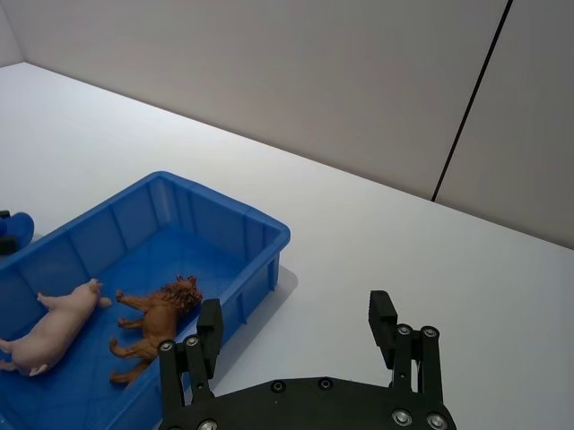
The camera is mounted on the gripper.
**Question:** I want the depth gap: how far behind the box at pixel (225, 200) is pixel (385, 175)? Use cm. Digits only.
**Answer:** 15.1

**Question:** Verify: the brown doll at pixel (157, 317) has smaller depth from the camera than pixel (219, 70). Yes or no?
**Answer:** Yes

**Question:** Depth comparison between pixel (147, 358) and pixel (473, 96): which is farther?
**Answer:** pixel (473, 96)

